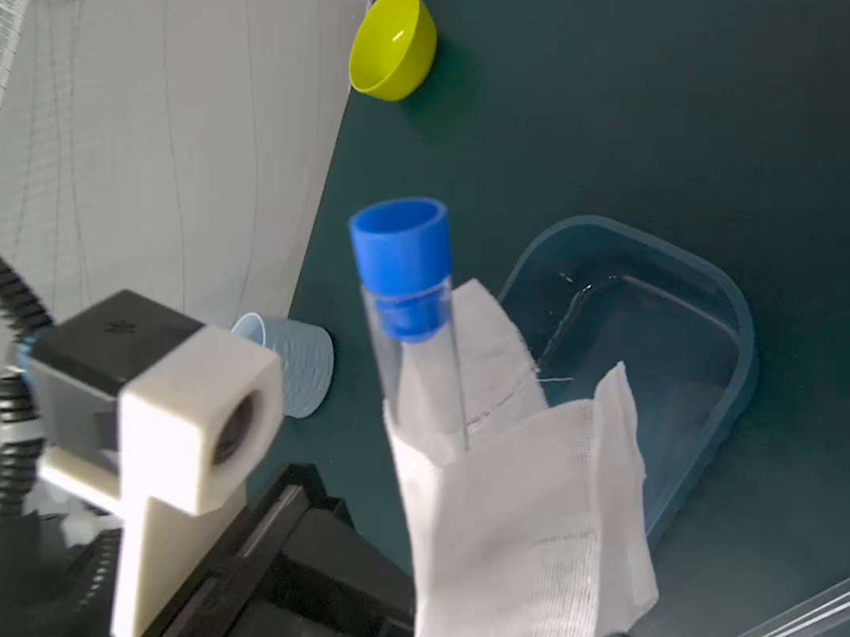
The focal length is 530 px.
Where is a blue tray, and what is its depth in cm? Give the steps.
Position in the image: (716, 363)
Edge pixels: (559, 222), (716, 450)
Size in the image = √((716 − 559)² + (450 − 222)²) = 277 px
True size ≈ 16.5 cm
Depth = focal length × true size ÷ size in the image = 530 × 16.5 ÷ 277 = 31.6 cm
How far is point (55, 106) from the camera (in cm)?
52.3
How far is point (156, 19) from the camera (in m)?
0.566
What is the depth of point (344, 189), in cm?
66.4
